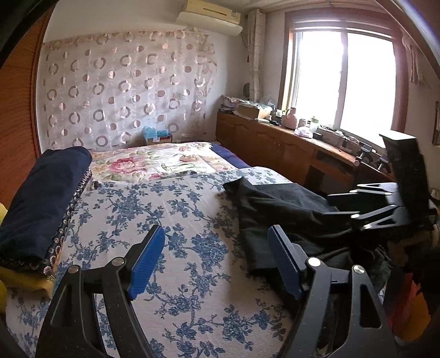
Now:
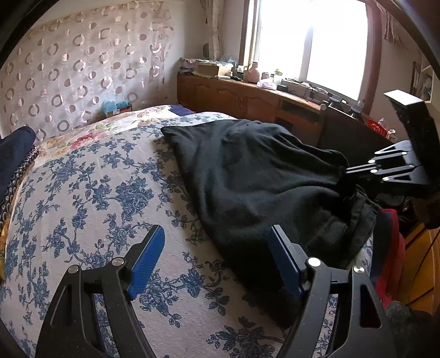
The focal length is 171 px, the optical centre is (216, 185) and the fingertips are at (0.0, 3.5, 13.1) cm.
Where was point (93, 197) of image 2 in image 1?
[168, 243]
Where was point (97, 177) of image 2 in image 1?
[168, 223]
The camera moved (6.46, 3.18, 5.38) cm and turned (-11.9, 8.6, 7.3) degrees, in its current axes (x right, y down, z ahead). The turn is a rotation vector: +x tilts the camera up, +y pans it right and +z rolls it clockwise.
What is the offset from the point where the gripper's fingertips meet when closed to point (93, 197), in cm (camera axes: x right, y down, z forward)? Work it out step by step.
In image 1: (168, 243)
Lens distortion: too large to triangulate
Depth ≈ 18.1 cm
Right of the camera ≈ -16.1 cm
Down from the camera ≈ 1.5 cm
From the fingertips = (right, down, depth) − fingertips = (-16.1, 1.5, 18.1) − (0.0, 3.5, 13.1) = (-16.1, -2.0, 5.0) cm
Between the fingers? no
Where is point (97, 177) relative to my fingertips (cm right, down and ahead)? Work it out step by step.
In image 1: (168, 223)
Lens distortion: too large to triangulate
Depth ≈ 20.9 cm
Right of the camera ≈ -17.7 cm
Down from the camera ≈ -1.1 cm
From the fingertips = (right, down, depth) − fingertips = (-17.7, -1.1, 20.9) − (0.0, 3.5, 13.1) = (-17.7, -4.6, 7.8) cm
Between the fingers? no
